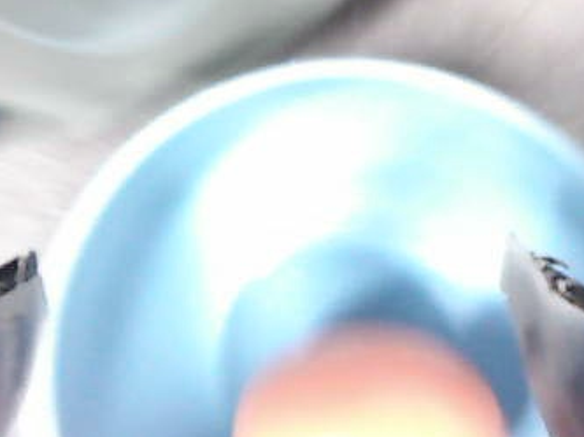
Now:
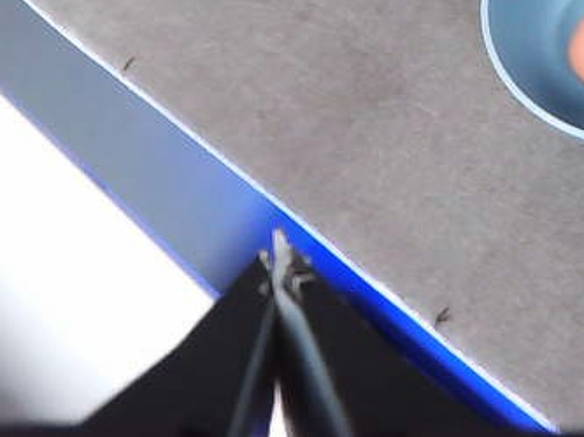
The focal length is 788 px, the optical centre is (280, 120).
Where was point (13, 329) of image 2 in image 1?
out of view
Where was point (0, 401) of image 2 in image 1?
out of view
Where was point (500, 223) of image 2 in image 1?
out of view
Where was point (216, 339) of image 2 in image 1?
on the gripper
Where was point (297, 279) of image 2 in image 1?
on the gripper
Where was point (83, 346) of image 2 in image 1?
out of view
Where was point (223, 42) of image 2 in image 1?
out of view
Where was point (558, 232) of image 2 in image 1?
out of view
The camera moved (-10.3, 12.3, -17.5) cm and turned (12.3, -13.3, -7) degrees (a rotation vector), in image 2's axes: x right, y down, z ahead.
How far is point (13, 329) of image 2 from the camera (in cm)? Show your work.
Match in image 1: out of view, so can't triangulate
Depth ≈ 41.2 cm
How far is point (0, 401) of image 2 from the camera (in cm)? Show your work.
Match in image 1: out of view, so can't triangulate
Depth ≈ 40.1 cm
